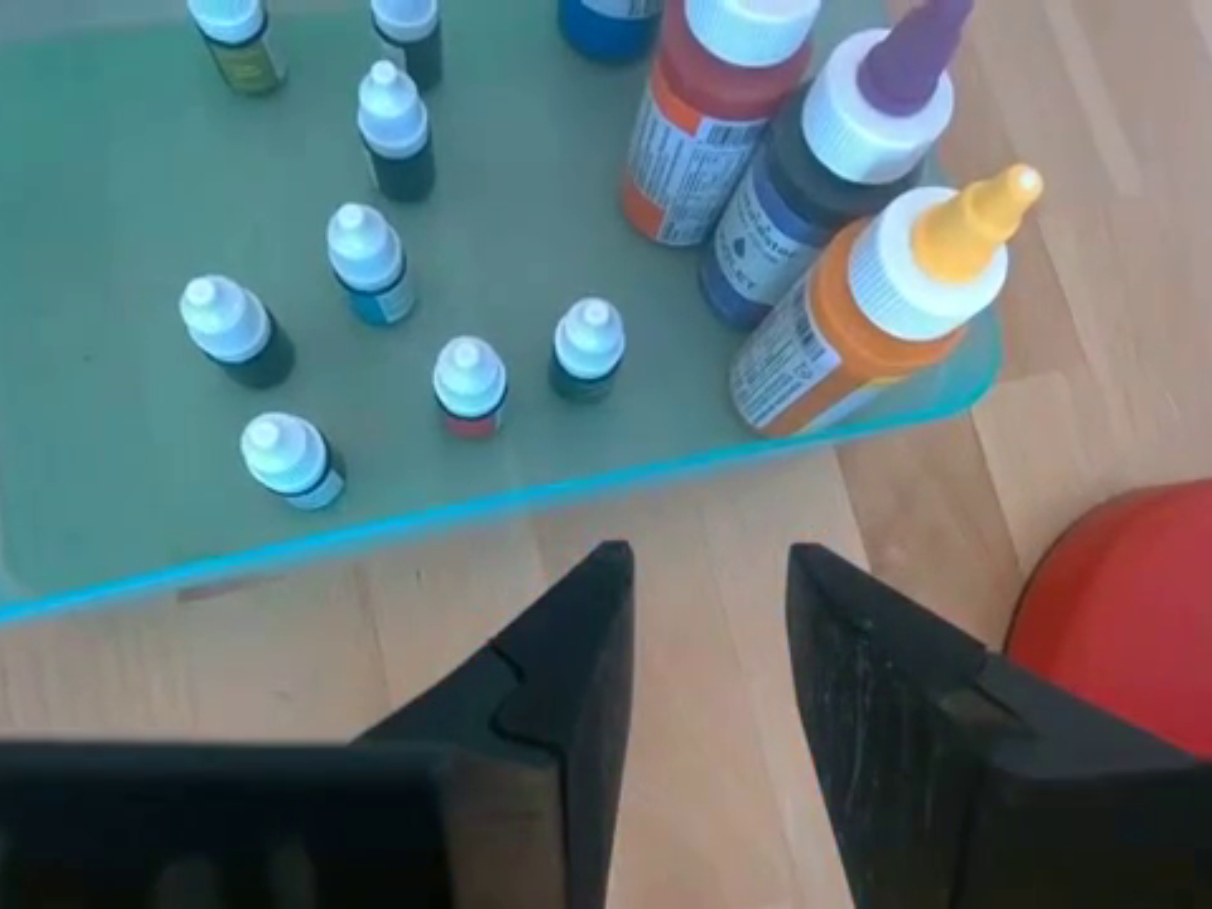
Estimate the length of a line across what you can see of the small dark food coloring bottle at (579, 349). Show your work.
Real size ≈ 1.8 cm
Edges: (554, 349), (624, 349)
Size in pixels = 624 − 554 = 70 px
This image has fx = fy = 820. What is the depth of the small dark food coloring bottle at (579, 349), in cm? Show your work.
Distance = focal length × real size ÷ size in pixels = 820 × 1.8 ÷ 70 = 21.1 cm
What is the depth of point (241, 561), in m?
0.215
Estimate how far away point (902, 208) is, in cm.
15.7
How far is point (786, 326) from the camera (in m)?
0.194
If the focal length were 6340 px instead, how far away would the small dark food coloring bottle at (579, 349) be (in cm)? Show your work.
Distance = focal length × real size ÷ size in pixels = 6340 × 1.8 ÷ 70 = 163.0 cm
